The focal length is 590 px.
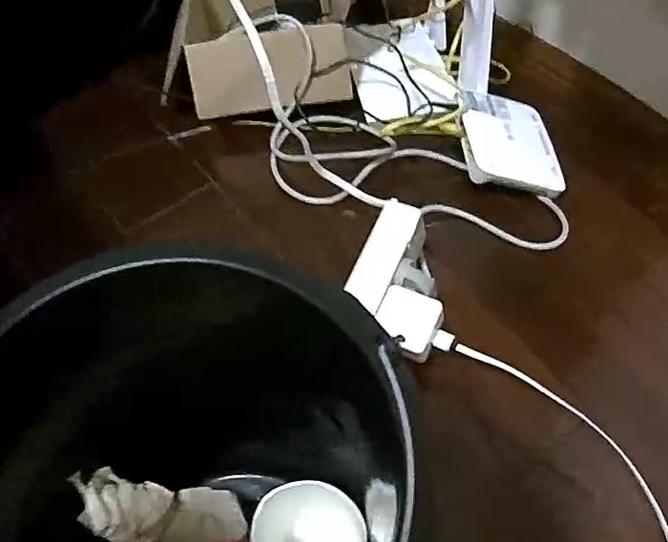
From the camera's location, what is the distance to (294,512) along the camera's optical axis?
341 millimetres

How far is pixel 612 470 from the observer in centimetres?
42.9

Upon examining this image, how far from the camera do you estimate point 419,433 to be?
0.208m

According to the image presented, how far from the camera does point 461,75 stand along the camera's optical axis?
0.690 m

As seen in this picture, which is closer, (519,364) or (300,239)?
(519,364)

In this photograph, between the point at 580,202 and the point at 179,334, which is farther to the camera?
the point at 580,202

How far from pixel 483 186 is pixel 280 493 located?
422 millimetres

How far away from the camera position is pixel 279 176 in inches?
26.33

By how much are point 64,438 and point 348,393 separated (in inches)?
6.96

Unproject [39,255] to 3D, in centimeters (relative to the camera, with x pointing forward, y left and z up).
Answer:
(62.7, 34.0, 3.1)

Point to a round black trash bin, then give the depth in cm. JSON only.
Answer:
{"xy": [388, 355], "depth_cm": 22.7}

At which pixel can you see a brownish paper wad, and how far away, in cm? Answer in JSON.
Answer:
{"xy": [150, 508], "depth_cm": 32.6}

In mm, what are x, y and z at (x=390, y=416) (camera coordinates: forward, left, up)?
(221, -22, -55)

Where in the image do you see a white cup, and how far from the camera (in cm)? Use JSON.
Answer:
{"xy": [309, 533], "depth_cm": 33.3}

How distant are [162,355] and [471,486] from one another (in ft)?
0.858

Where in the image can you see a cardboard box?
(264, 31)

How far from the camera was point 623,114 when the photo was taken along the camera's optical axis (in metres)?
0.644

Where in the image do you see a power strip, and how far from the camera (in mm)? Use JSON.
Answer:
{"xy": [393, 279], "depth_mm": 491}

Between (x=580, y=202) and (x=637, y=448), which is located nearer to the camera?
(x=637, y=448)

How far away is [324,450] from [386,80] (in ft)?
1.694

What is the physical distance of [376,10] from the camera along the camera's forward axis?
35.00 inches

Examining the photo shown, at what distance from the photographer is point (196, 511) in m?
0.340
